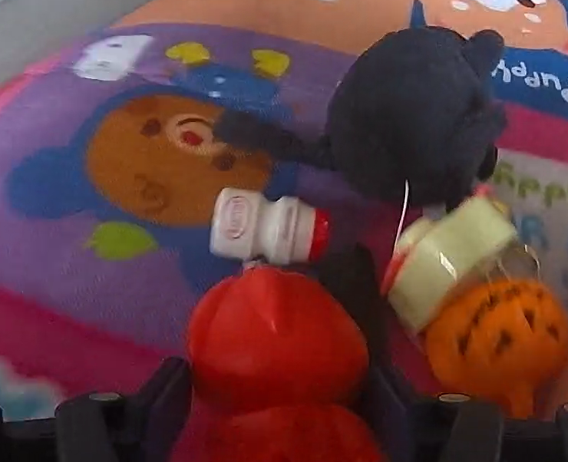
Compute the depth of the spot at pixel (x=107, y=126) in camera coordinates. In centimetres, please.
26.2
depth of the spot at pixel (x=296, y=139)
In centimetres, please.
25.3
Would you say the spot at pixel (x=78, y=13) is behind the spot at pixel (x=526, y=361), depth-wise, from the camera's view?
yes
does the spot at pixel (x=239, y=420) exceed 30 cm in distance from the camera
no
